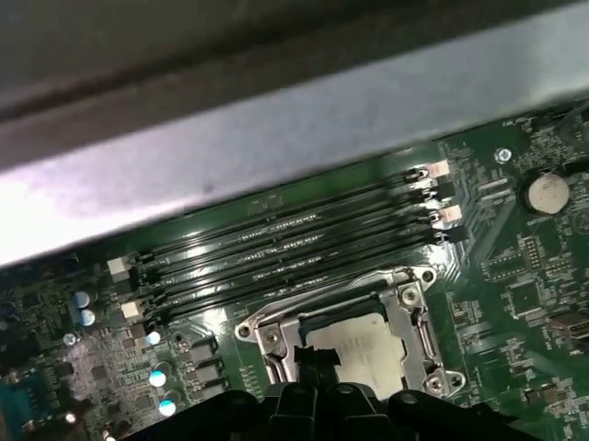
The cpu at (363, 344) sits 17.5 cm from the camera.
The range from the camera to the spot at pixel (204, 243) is 17.8 cm.
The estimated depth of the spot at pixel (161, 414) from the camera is 18.2 cm.
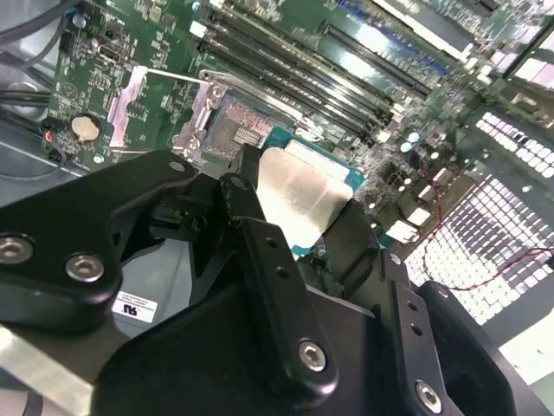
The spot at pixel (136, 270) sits 24.1 cm from the camera.
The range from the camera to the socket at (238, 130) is 26.7 cm.
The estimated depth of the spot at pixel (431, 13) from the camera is 16.6 cm.
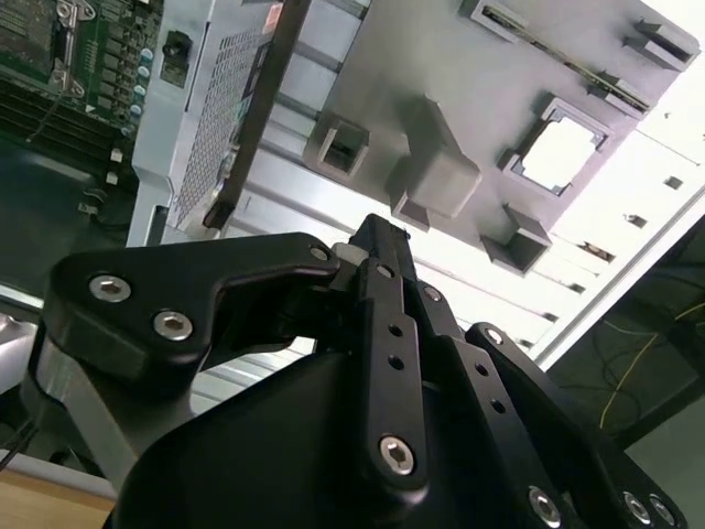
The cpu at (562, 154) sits 32.8 cm from the camera.
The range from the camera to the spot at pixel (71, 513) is 88.9 cm.
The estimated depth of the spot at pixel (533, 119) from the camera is 33.0 cm.
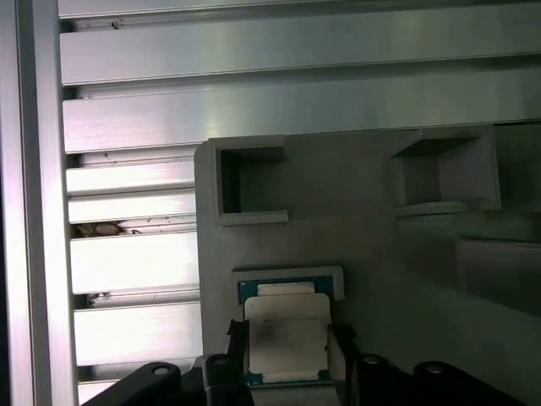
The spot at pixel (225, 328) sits 17.9 cm from the camera.
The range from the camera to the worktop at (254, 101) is 19.1 cm.
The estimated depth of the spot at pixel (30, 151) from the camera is 19.0 cm.
